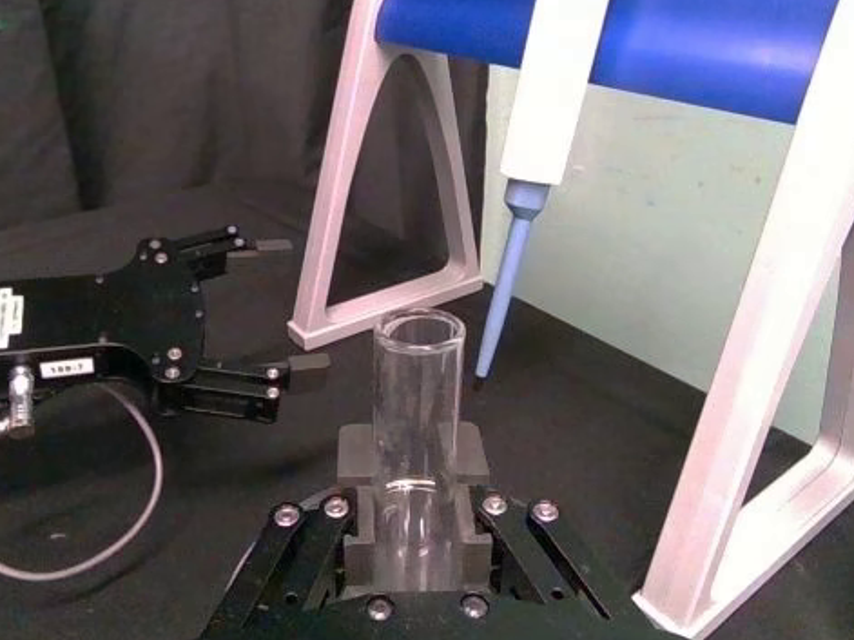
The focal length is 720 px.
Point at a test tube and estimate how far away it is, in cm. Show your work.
Location: (410, 385)
Edge pixels: (376, 449), (454, 449)
Apparent span = 454 - 376 = 78 px
True span ≈ 1.5 cm
Distance from the camera = focal length * true span / apparent span = 720 * 1.5 / 78 = 13.8 cm
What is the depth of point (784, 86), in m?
0.252
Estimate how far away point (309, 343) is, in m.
0.496
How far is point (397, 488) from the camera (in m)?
0.140
